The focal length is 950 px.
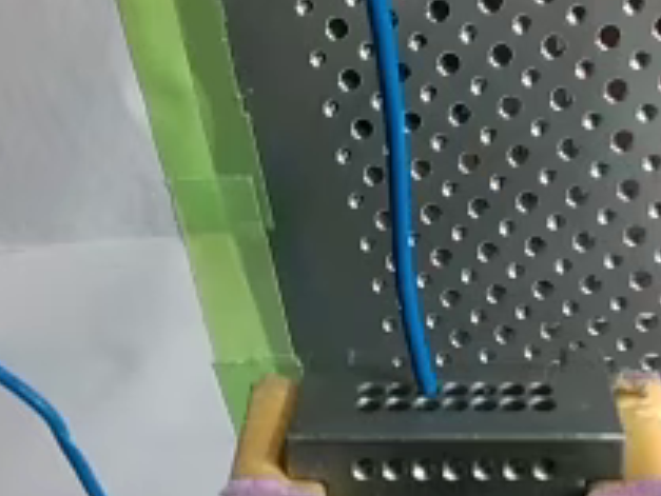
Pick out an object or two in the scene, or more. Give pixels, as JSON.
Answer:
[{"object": "grey connector", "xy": [450, 412]}, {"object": "blue cable", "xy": [393, 137]}]

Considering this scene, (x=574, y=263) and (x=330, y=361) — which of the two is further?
(x=330, y=361)

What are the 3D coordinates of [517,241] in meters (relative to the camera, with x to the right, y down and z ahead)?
(0.076, -0.003, 0.385)

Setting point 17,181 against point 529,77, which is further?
point 17,181

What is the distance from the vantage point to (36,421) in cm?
50.5

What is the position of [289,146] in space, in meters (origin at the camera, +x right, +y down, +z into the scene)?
(-0.016, -0.041, 0.394)

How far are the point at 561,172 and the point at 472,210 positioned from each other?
0.041 m

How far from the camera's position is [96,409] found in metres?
0.488

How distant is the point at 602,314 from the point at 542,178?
6.5 centimetres

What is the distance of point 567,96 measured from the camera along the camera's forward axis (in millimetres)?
357

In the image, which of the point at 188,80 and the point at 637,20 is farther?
the point at 188,80

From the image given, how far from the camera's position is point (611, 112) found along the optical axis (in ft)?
1.149

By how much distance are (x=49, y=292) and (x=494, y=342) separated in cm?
21.0

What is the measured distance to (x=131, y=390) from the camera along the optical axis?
1.559 ft

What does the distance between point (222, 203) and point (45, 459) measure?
194 mm

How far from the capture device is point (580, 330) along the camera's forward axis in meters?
0.395

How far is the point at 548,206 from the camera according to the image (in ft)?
1.229

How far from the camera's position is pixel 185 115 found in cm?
39.7
